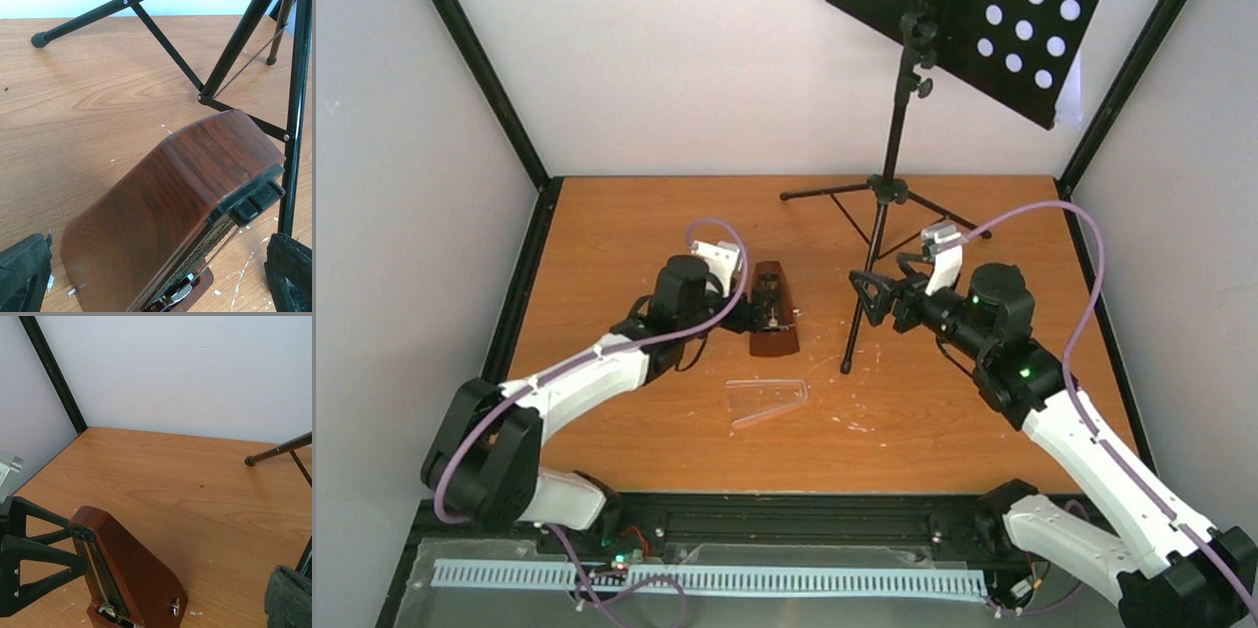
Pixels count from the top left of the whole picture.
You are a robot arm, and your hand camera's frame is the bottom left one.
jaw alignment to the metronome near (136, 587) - right 1.7 centimeters / down 18.1 centimeters
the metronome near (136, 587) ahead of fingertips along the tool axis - 15.2 centimeters
